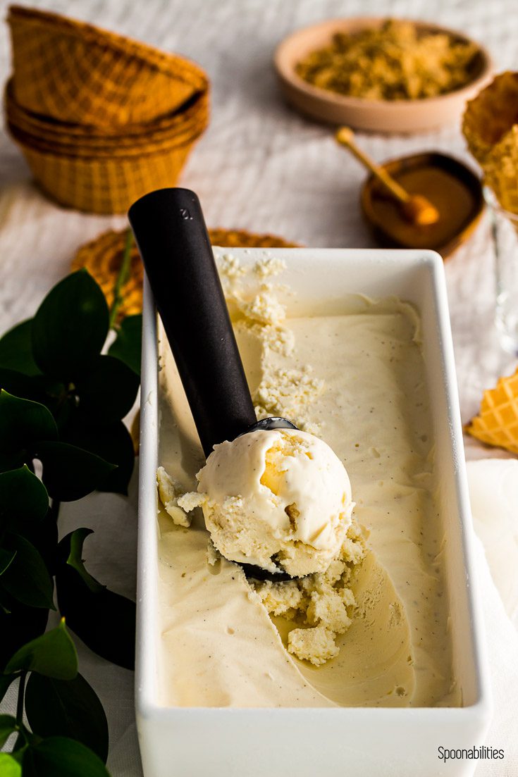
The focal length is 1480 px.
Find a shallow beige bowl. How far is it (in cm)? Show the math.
Position in the image: (362, 106)
Opposite edges: (275, 68), (470, 98)
Size in the image = √((470 − 275)² + (98 − 68)²) = 197 px
Actual size ≈ 12.4 cm
Distance from the camera = focal length × actual size / size in the image = 1480 × 12.4 / 197 = 93.2 cm
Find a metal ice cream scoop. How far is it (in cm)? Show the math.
Position in the image: (196, 322)
Opposite edges: (156, 191), (278, 580)
Size in the image = √((278 − 156)² + (580 − 191)²) = 408 px
Actual size ≈ 15.2 cm
Distance from the camera = focal length × actual size / size in the image = 1480 × 15.2 / 408 = 55.1 cm
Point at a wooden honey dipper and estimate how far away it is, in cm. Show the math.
Position in the image: (403, 196)
Opposite edges: (337, 131), (435, 223)
Size in the image = √((435 − 337)² + (223 − 131)²) = 134 px
Actual size ≈ 7.6 cm
Distance from the camera = focal length × actual size / size in the image = 1480 × 7.6 / 134 = 83.9 cm
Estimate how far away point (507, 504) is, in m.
0.615
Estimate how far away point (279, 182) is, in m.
0.909
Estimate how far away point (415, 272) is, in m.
0.577
